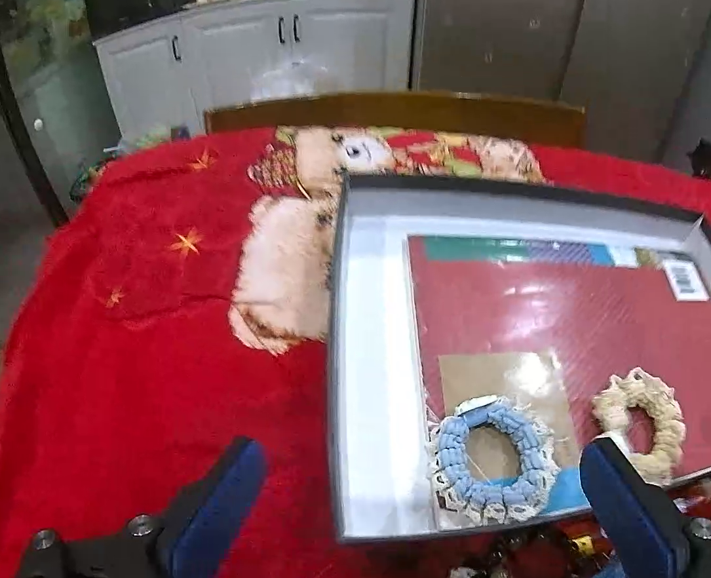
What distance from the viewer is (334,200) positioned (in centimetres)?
31.6

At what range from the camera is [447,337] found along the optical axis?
0.731 feet

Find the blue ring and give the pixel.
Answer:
(494,465)

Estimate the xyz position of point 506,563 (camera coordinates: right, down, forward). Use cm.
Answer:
(6.8, 13.0, 14.9)

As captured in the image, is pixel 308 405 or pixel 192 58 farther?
pixel 192 58

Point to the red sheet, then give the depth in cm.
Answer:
(582, 314), 22.9 cm

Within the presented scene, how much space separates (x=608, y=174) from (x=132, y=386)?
0.467m

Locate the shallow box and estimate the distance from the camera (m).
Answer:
[353, 360], 0.219 m

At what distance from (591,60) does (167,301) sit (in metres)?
1.261

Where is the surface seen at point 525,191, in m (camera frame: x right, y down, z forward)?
(0.117, -0.071, 0.260)

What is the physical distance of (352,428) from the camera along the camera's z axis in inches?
7.65

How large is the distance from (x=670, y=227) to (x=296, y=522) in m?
0.356

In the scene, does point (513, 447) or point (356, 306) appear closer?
point (513, 447)

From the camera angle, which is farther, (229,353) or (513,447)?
(229,353)

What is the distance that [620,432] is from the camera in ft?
0.543

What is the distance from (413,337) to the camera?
224 millimetres

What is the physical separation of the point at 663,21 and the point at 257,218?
131.7cm

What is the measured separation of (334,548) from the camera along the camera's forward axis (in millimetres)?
163

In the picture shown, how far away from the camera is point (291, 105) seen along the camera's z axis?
46.7 centimetres

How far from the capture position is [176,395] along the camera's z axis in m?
0.220
